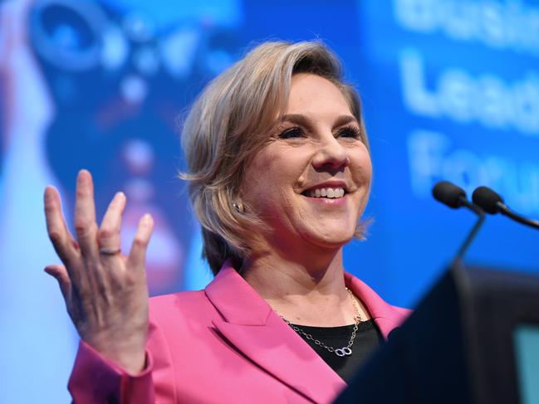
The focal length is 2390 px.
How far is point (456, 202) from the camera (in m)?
2.482
